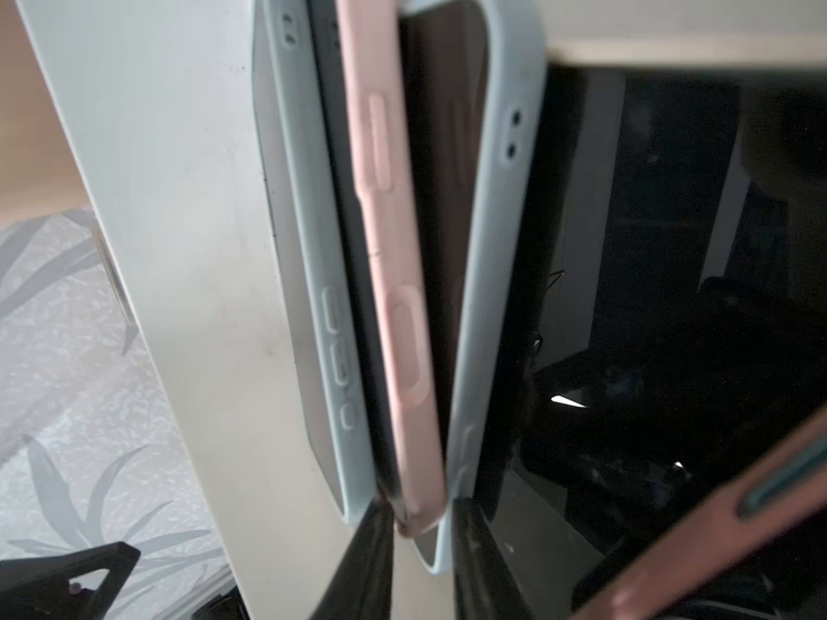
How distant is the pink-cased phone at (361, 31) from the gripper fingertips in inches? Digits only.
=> 4.1
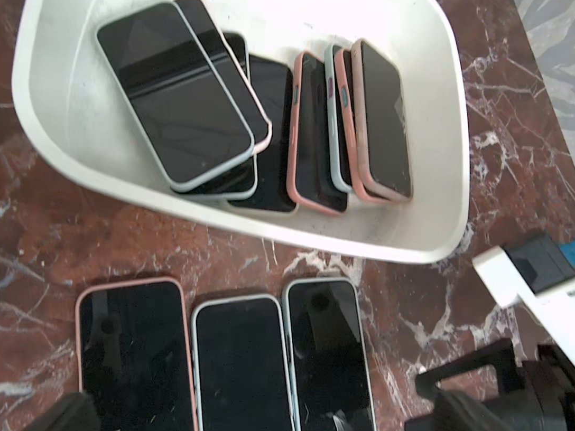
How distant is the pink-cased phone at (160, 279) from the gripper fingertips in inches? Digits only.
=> 7.5
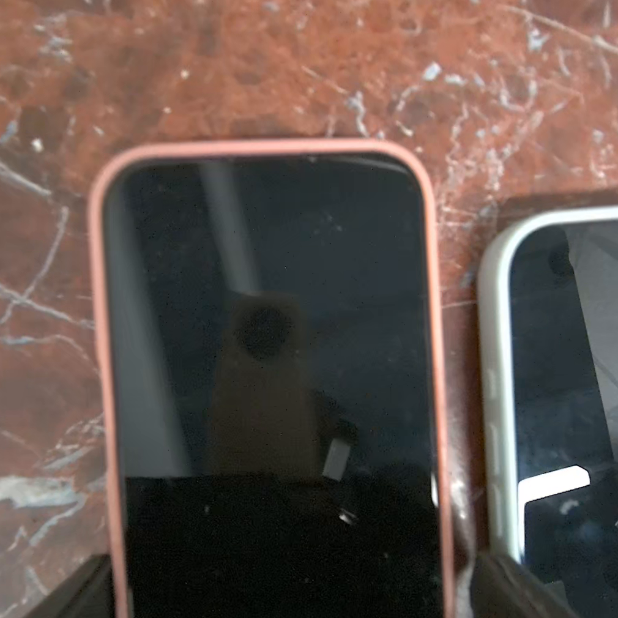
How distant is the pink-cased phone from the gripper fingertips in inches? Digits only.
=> 3.7
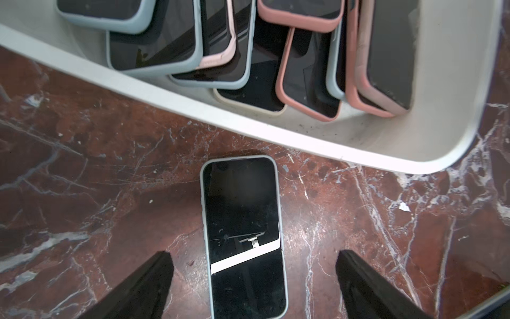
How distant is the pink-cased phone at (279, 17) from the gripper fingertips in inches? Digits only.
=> 7.0
